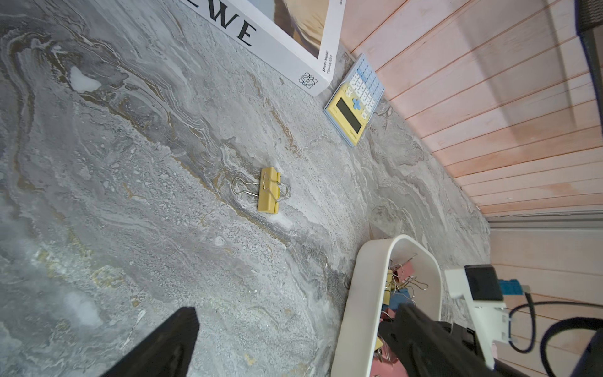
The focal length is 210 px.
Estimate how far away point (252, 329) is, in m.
0.235
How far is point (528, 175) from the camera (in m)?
0.538
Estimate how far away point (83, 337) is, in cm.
16.2
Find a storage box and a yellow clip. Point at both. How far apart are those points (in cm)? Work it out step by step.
Storage box: at (290, 32), depth ≈ 26.3 cm
Yellow clip: at (271, 176), depth ≈ 24.9 cm
Gap across the image ≈ 17.0 cm
Depth gap = 26.3 − 24.9 = 1.4 cm
Distance = √(gap across the image² + depth gap²) = √(17.0² + 1.4²) = 17.1 cm
